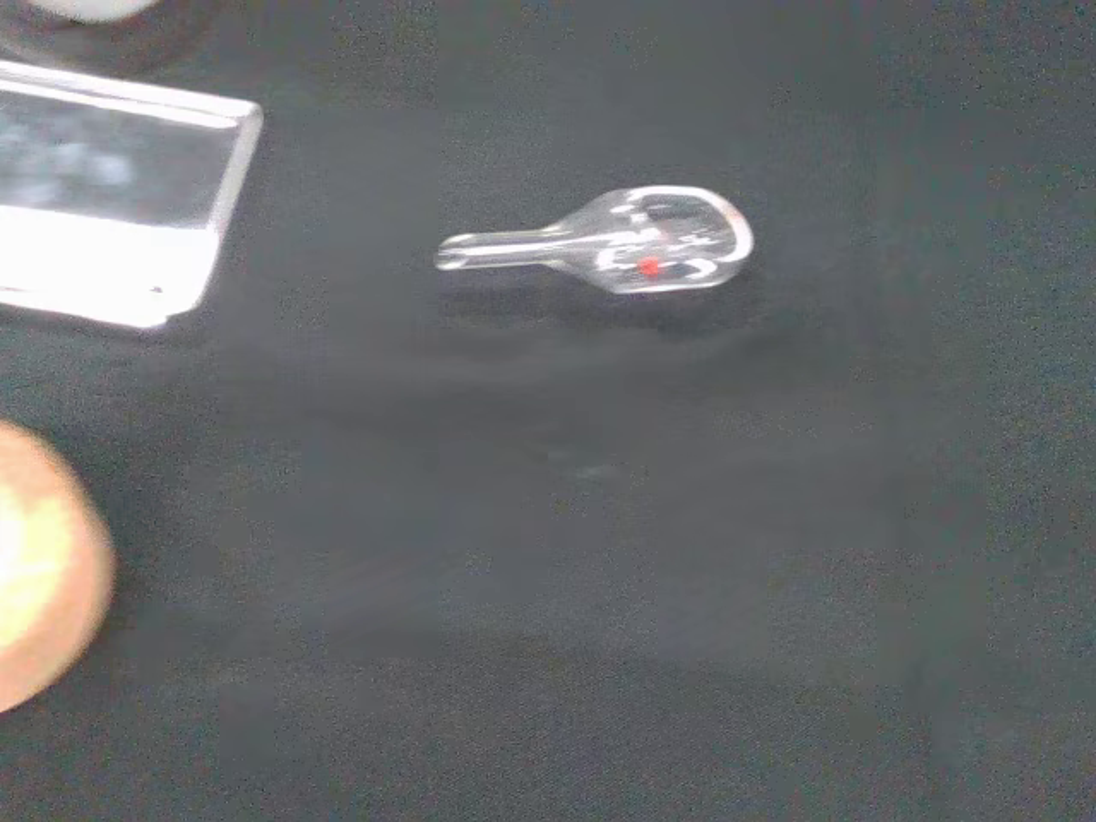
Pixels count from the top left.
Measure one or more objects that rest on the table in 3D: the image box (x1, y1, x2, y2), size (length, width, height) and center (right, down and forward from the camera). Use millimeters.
- clear glass flask: [435, 187, 754, 295]; [108, 29, 23]; [18, -57, 363] mm

